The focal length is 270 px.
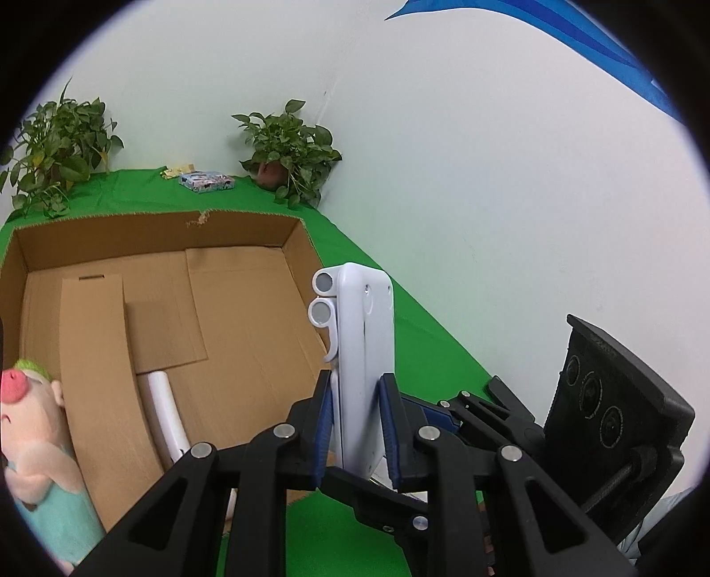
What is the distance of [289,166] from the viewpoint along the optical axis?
2.746 feet

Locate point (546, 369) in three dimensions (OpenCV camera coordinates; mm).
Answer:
(453, 143, 539)

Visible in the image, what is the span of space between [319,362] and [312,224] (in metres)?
0.662

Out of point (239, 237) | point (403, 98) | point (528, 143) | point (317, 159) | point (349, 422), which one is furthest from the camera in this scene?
point (317, 159)

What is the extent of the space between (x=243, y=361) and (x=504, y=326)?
58.6 cm

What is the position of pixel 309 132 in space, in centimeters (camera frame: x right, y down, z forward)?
(-17.7, -65.5, 85.5)

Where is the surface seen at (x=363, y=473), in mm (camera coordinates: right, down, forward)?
(3, 79, 115)

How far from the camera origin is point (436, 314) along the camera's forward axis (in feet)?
2.452

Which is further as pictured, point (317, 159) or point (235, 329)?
point (317, 159)

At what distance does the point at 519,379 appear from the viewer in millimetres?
590

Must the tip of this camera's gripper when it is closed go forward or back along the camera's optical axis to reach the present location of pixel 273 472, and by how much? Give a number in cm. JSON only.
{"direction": "back", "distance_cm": 6.9}

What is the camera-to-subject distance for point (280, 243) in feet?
1.364

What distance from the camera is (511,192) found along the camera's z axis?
53.9 centimetres

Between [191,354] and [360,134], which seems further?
[360,134]

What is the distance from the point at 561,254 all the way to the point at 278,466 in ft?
2.147

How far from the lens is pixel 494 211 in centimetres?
58.3

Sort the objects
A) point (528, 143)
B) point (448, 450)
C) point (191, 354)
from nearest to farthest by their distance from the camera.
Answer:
point (448, 450), point (191, 354), point (528, 143)

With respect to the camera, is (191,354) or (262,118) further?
(262,118)

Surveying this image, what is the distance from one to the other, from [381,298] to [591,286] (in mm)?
588

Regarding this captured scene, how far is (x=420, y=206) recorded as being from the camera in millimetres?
730

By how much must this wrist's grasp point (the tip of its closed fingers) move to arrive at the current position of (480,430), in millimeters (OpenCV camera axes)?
(70, 34, 4)

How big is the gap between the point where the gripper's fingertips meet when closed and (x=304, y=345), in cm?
24.6

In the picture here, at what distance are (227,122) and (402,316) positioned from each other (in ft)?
3.078

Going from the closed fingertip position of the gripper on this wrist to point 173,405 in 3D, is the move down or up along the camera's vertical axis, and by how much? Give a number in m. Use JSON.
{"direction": "down", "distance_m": 0.060}

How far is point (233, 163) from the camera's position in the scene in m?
0.918

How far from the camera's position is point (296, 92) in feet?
2.656

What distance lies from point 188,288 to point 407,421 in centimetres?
32.2
